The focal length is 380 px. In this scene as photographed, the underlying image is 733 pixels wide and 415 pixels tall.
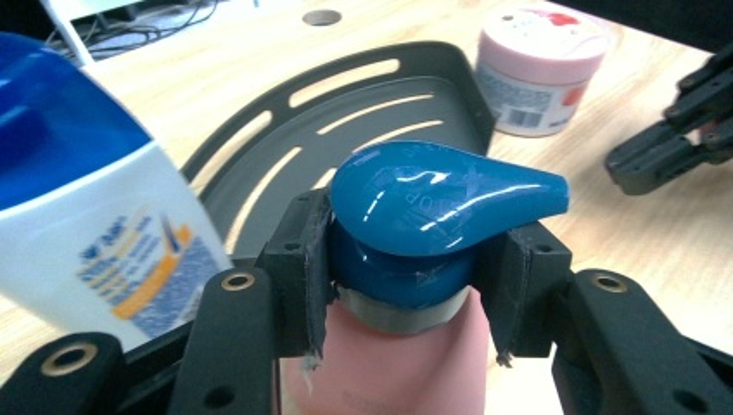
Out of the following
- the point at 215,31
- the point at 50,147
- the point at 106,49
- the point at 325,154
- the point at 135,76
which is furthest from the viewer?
the point at 106,49

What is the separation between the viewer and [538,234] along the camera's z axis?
81mm

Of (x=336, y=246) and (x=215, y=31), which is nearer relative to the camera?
(x=336, y=246)

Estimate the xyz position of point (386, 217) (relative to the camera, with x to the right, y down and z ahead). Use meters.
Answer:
(0.004, 0.002, 0.078)

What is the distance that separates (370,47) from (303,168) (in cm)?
20.3

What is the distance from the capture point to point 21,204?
8.2cm

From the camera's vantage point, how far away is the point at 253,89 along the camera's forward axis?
370mm

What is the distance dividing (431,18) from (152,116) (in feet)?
1.118

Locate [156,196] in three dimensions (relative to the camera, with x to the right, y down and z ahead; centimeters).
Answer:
(-6.7, -0.4, 11.8)

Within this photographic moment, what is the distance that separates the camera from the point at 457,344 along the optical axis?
0.334ft

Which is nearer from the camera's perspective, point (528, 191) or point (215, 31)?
point (528, 191)

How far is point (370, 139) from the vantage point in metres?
0.317

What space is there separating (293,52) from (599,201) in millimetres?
335

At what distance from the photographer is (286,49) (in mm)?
421

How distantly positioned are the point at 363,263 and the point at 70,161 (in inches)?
2.96

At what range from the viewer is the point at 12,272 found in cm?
8.8

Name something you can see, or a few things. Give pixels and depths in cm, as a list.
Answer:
- pink pump bottle [389, 363]: 9.8 cm

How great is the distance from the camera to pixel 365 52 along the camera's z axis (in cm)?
33.4
